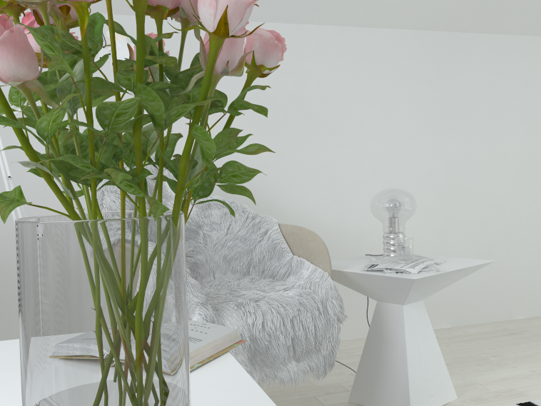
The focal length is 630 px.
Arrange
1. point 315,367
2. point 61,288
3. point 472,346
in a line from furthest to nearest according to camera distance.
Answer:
point 472,346 → point 315,367 → point 61,288

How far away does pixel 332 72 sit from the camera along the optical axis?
322 cm

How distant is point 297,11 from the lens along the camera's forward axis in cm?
309

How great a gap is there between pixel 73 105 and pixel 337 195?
8.73 ft

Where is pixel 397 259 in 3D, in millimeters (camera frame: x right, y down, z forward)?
(459, 203, 2267)

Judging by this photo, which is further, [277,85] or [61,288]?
[277,85]

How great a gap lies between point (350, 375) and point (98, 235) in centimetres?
230

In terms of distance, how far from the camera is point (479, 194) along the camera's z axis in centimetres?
349

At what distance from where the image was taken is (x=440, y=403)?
7.52ft

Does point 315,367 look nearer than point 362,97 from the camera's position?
Yes

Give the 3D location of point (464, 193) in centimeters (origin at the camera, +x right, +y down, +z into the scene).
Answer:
(108, -6, 346)

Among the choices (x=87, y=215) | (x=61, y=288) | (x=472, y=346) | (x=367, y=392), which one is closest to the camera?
(x=61, y=288)

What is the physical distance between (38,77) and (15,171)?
2.37 metres

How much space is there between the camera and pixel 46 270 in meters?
0.58

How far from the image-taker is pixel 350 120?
3.26 metres

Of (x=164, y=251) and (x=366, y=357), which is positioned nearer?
(x=164, y=251)

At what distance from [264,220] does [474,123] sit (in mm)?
1659

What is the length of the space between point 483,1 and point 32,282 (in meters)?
3.18

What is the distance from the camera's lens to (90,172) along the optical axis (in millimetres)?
557

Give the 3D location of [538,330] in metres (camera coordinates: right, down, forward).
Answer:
(1.42, 0.68, 3.32)

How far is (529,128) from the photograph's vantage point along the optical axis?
11.7 ft

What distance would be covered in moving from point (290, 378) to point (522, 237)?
217 centimetres

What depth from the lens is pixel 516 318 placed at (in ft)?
11.8
